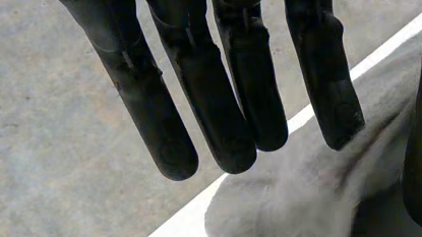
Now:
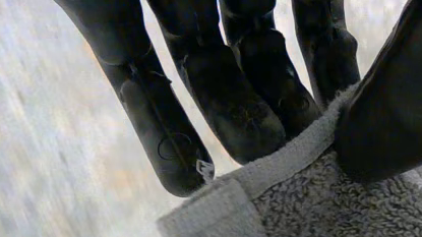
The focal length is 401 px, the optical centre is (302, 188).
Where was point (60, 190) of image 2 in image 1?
out of view
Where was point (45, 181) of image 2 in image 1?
out of view
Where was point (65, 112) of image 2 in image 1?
out of view
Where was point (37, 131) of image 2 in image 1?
out of view
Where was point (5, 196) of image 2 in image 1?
out of view
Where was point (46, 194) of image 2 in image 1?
out of view
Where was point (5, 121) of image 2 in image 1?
out of view
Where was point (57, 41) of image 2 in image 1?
out of view
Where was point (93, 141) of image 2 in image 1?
out of view
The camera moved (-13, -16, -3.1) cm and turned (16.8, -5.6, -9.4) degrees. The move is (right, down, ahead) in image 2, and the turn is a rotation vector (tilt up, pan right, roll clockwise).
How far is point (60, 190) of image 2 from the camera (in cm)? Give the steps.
In image 1: out of view, so can't triangulate
Estimated depth ≈ 52.2 cm
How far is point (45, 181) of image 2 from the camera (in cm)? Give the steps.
In image 1: out of view, so can't triangulate
Estimated depth ≈ 51.8 cm
